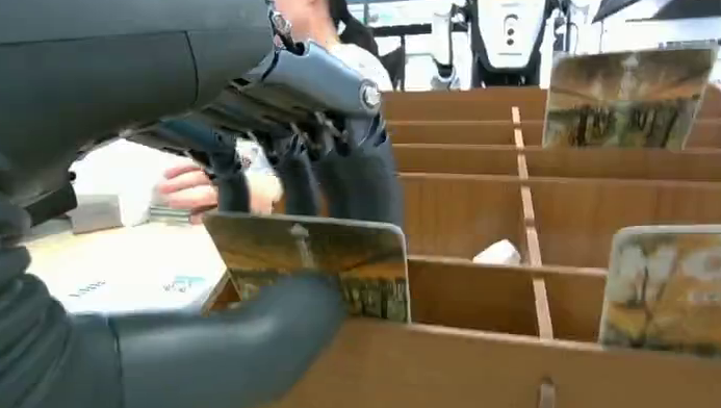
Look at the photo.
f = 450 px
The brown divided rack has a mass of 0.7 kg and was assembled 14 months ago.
Let me know the depth of the surface at (x=683, y=142). Give it in centimetres. Digits only. 18.1
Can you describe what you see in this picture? A dark robotic hand holds a picture card at a brown wooden rack with divided slots, where two similar cards are visible, while a person and a white robot appear in the background.
I want to know how far the card near (x=313, y=263) is from the camera. Give it in centimetres. Digits only. 11.6
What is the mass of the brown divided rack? 0.7 kg
depth of the surface at (x=629, y=396)
Give it in centimetres. Digits only. 10.9
Camera distance of the surface at (x=608, y=108) in centimetres? Digits only. 17.9
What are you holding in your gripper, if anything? A card with a picture of trees
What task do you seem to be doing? Sorting cards into a divided wooden rack
